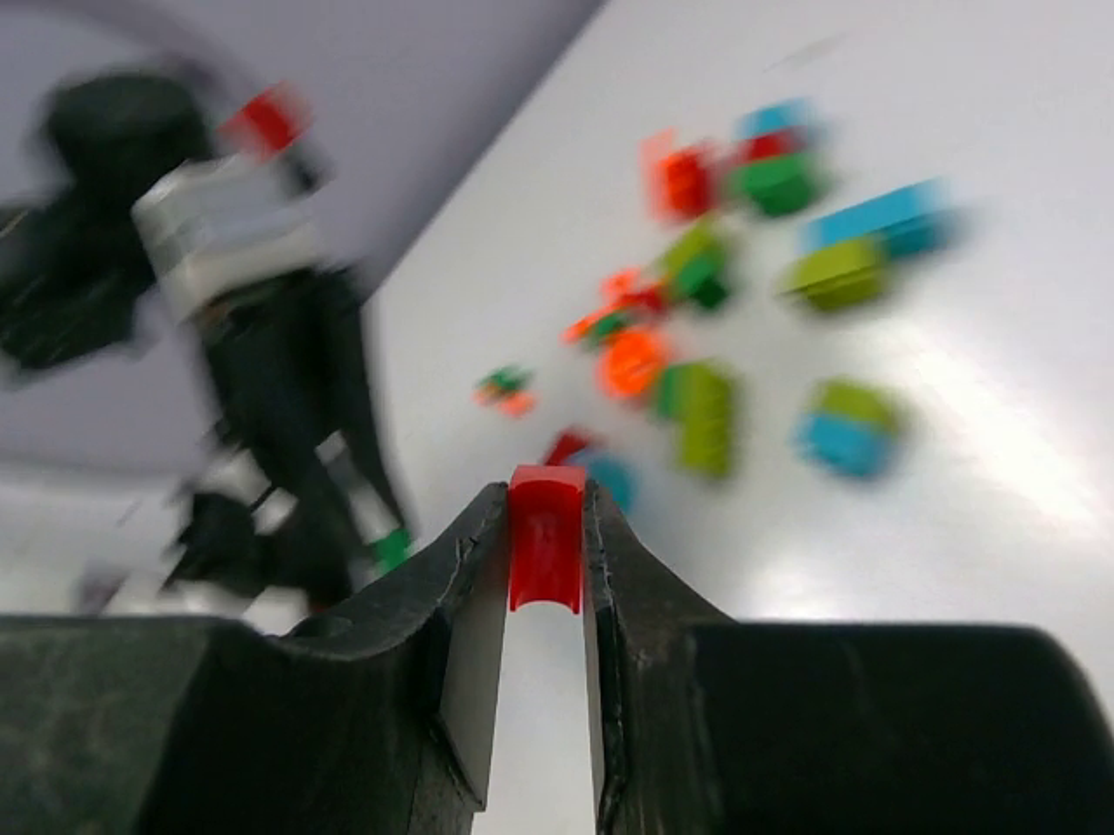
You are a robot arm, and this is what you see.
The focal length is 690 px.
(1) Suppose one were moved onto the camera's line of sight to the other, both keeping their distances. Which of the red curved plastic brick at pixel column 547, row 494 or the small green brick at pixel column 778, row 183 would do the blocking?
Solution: the red curved plastic brick
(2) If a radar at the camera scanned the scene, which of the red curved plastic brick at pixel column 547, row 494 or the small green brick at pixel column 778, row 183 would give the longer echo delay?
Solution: the small green brick
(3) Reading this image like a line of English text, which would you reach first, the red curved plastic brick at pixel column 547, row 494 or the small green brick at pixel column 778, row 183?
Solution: the red curved plastic brick
